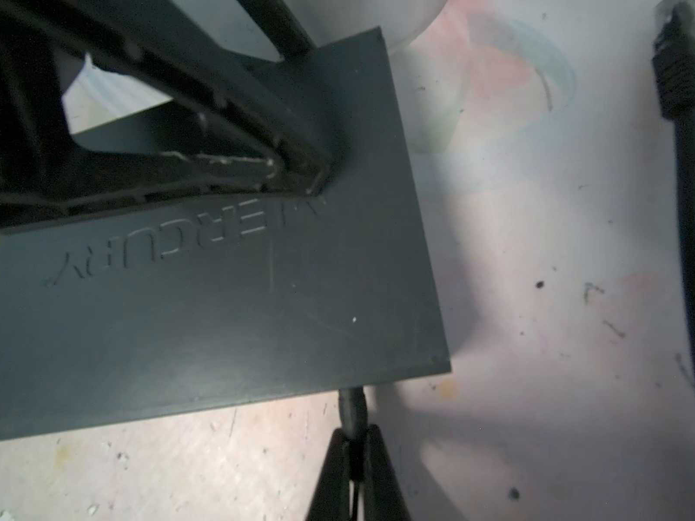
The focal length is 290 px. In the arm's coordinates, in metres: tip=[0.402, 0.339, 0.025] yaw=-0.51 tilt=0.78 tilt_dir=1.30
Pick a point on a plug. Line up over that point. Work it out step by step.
Plug: pixel (352, 406)
Where the gripper would land: (354, 436)
Offset right in the picture ~ 0.004 m
Offset up in the picture ~ 0.010 m
Picture right, in the arm's axes = (cos(yaw), sin(yaw)) = (cos(-0.51), sin(-0.51)) = (0.873, -0.488)
Picture up, in the arm's axes = (-sin(yaw), cos(yaw)) = (0.488, 0.873)
Move = offset right * picture right + offset up * picture up = 0.004 * (0.873, -0.488) + 0.010 * (0.488, 0.873) = (0.008, 0.007) m
New position = tip + move = (0.402, 0.339) + (0.008, 0.007) = (0.410, 0.346) m
Length of the move = sqrt(0.008**2 + 0.007**2) = 0.011 m
Lined up before the move (within 0.02 m)? 0.011 < 0.02, so yes
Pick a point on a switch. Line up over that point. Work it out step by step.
Switch: pixel (217, 306)
Where the gripper would land: (354, 436)
Offset right in the picture ~ -0.037 m
Offset up in the picture ~ 0.038 m
Picture right, in the arm's axes = (cos(yaw), sin(yaw)) = (cos(-0.51), sin(-0.51)) = (0.873, -0.488)
Picture up, in the arm's axes = (-sin(yaw), cos(yaw)) = (0.488, 0.873)
Move = offset right * picture right + offset up * picture up = -0.037 * (0.873, -0.488) + 0.038 * (0.488, 0.873) = (-0.014, 0.051) m
New position = tip + move = (0.402, 0.339) + (-0.014, 0.051) = (0.388, 0.390) m
Length of the move = sqrt((-0.014)**2 + 0.051**2) = 0.053 m
Lined up before the move (within 0.02 m)? 0.053 >= 0.02, so no
